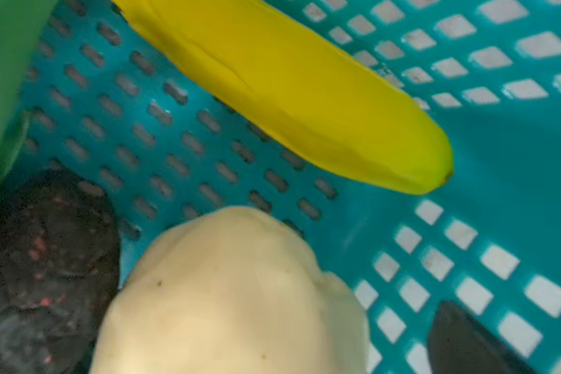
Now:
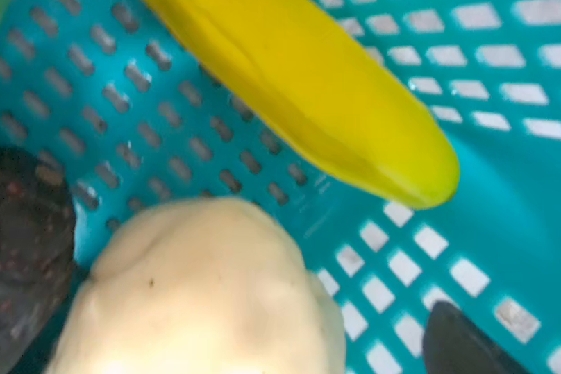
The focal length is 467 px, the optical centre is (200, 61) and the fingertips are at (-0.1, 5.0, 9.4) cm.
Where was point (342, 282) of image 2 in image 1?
[380, 288]
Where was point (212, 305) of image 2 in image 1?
[211, 296]
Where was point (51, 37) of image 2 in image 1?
[84, 89]
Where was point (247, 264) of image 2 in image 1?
[244, 257]
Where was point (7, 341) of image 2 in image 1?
[65, 332]
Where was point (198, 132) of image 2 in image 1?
[222, 158]
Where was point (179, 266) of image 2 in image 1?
[182, 265]
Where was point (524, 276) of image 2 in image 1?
[543, 249]
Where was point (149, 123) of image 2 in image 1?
[176, 154]
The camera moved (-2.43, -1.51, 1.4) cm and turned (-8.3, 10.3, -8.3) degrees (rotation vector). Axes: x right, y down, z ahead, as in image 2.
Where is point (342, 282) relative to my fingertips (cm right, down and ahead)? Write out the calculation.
Match in image 1: (380, 288)
Lens distortion: small
Without the rotation = (380, 288) rotated by (8.3, -10.3, 8.3) degrees = (256, 217)
Shift in x = 256 - 342 = -86 px
Pixels from centre = 256 - 200 = 56 px
Depth = (focal length × move right - pixels from centre × move ahead) / shift = (467 × (-2.43) - 56 × 1.4) / (-86) = (-1134.81 - 78.4) / (-86) = -1213.21 / (-86) = 14.1 cm
Right of the camera ≈ 4.3 cm
Down from the camera ≈ 6.2 cm
From the fingertips = (right, down, depth) - fingertips = (4.3, 6.2, 14.1) - (-0.1, 5.0, 9.4) = (4.4, 1.2, 4.7) cm
Would closing now pinch that exact spot? no
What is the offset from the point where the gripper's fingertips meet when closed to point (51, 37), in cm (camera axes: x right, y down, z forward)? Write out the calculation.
Match in image 1: (84, 89)
Lens distortion: small
Without the rotation = (84, 89) rotated by (8.3, -10.3, 8.3) degrees = (-9, -4)
Shift in x = -9 - 51 = -60 px
Pixels from centre = -9 - 200 = -209 px
Depth = (focal length × move right - pixels from centre × move ahead) / shift = (467 × (-2.43) - (-209) × 1.4) / (-60) = (-1134.81 - (-292.6)) / (-60) = -842.21 / (-60) = 14.0 cm
Right of the camera = (x - centre x) × depth / focal length = (51 - 200) × 14.0 / 467 = -4.5 cm
Down from the camera = (y - centre y) × depth / focal length = (37 - 61) × 14.0 / 467 = -0.7 cm
From the fingertips = (right, down, depth) - fingertips = (-4.5, -0.7, 14.0) - (-0.1, 5.0, 9.4) = (-4.4, -5.7, 4.6) cm
Would closing now pinch that exact spot? no
